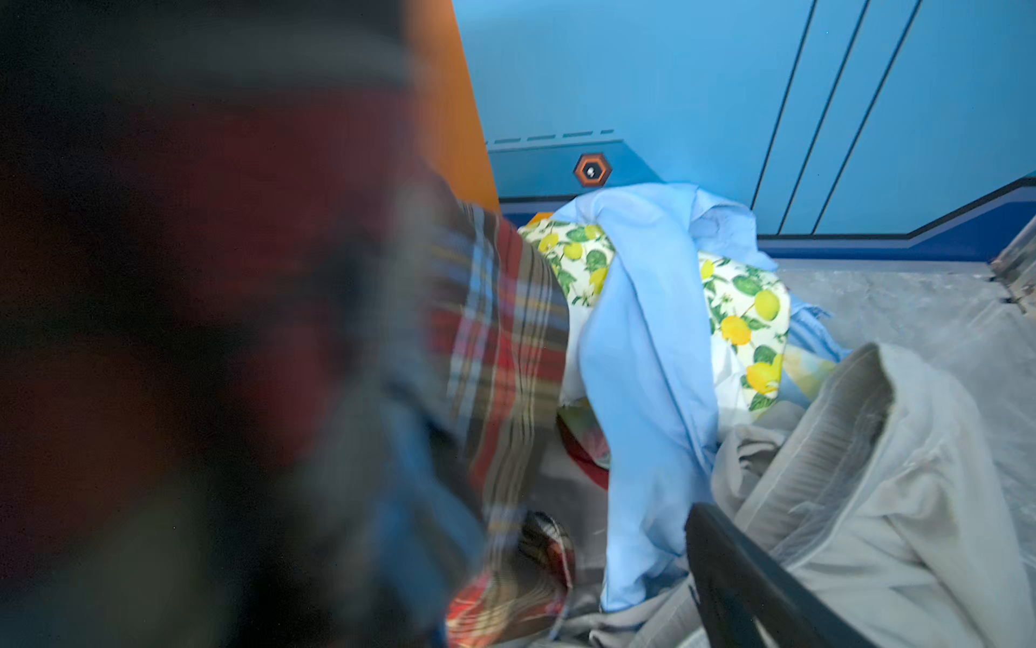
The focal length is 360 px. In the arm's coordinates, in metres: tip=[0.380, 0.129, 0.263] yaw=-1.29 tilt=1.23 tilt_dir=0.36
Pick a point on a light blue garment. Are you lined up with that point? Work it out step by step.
Light blue garment: pixel (645, 356)
Where the gripper would land if lowered vertically: (570, 617)
Error right in the image ≈ 0.086 m
Error up in the image ≈ 0.154 m
Image right, in the arm's axes = (cos(yaw), sin(yaw)) = (cos(-1.29), sin(-1.29)) = (0.277, -0.961)
Image up, in the arm's axes = (-sin(yaw), cos(yaw)) = (0.961, 0.277)
Move = error right × image right + error up × image up = 0.086 × (0.277, -0.961) + 0.154 × (0.961, 0.277) = (0.172, -0.040) m
Target = tip + move = (0.380, 0.129) + (0.172, -0.040) = (0.552, 0.089) m
Distance to move = √(0.172² + (-0.040)²) = 0.177 m
Lined up (within 0.02 m)? 0.177 ≥ 0.02, so no
